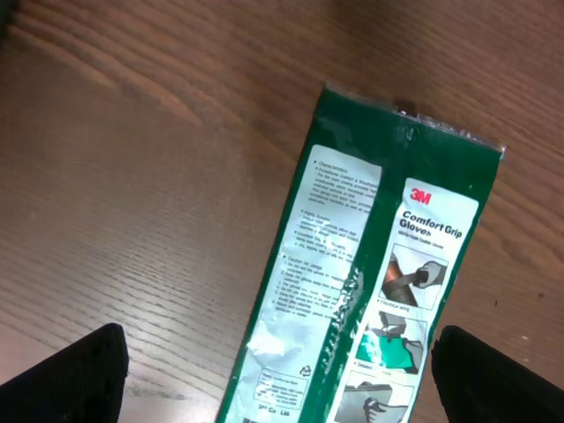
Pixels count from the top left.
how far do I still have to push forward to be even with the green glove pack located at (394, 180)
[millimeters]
176 millimeters forward.
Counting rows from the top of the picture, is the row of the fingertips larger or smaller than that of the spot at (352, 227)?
The row number is larger for the fingertips.
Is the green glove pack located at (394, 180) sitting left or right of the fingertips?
The green glove pack located at (394, 180)? right.
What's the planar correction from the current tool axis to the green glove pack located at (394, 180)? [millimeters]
Move the gripper 81 millimeters right and 24 millimeters down.
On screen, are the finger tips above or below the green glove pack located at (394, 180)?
The finger tips appear below the green glove pack located at (394, 180) in the picture.
